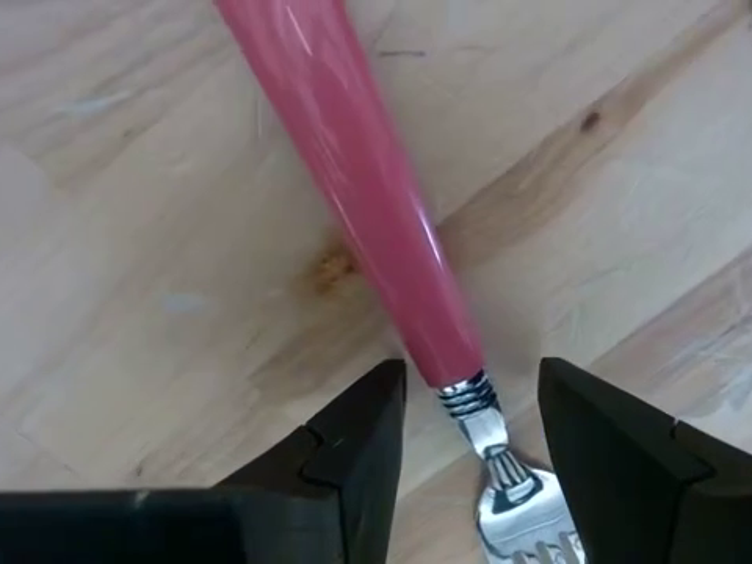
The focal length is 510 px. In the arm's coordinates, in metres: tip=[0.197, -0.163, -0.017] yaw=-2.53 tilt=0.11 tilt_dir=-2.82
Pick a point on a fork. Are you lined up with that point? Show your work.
Fork: pixel (431, 298)
Where the gripper would land: (466, 376)
Offset right in the image ≈ -0.010 m
Offset up in the image ≈ 0.024 m
Image right, in the arm's axes = (cos(yaw), sin(yaw)) = (cos(-2.53), sin(-2.53)) = (-0.819, -0.574)
Image up, in the arm's axes = (-sin(yaw), cos(yaw)) = (0.574, -0.819)
Move = offset right × image right + offset up × image up = -0.010 × (-0.819, -0.574) + 0.024 × (0.574, -0.819) = (0.022, -0.014) m
Target = tip + move = (0.197, -0.163) + (0.022, -0.014) = (0.219, -0.177) m
Length of the move = √(0.022² + (-0.014)²) = 0.026 m
Lined up (within 0.02 m)? 0.026 ≥ 0.02, so no
